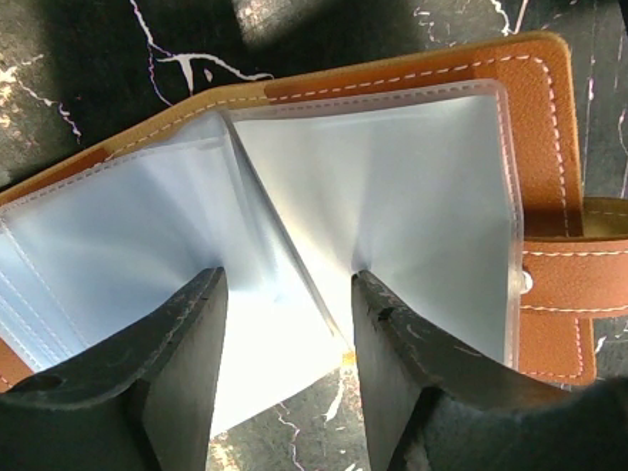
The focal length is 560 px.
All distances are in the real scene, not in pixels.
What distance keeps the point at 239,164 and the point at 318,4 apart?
41 millimetres

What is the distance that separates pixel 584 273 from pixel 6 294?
0.422 feet

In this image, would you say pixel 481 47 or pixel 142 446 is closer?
pixel 142 446

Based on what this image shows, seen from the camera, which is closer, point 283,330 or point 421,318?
point 421,318

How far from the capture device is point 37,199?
0.122 meters

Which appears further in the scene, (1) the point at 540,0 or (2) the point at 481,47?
(1) the point at 540,0

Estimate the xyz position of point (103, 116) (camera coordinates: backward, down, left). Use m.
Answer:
(-0.123, -0.027, 0.048)

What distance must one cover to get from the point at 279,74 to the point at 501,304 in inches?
2.87

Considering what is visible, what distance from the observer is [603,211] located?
4.58 inches

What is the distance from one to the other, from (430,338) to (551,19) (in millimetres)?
102

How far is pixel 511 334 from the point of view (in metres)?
0.128

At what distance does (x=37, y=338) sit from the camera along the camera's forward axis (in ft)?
0.455

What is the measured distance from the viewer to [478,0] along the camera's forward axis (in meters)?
0.138

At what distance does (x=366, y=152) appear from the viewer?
0.374 ft

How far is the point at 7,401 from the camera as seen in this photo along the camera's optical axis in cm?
4.1

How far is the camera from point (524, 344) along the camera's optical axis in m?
0.136

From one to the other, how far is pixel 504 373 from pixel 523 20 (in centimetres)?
10.3

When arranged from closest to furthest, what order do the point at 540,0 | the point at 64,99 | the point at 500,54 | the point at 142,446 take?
the point at 142,446 < the point at 500,54 < the point at 64,99 < the point at 540,0

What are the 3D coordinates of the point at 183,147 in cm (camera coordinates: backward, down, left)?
(-12.5, -2.0, 3.0)

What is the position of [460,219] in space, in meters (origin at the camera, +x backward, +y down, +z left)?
(-0.115, -0.003, -0.030)

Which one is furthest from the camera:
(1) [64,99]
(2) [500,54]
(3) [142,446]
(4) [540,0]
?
(4) [540,0]

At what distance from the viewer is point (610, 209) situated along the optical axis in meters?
0.116
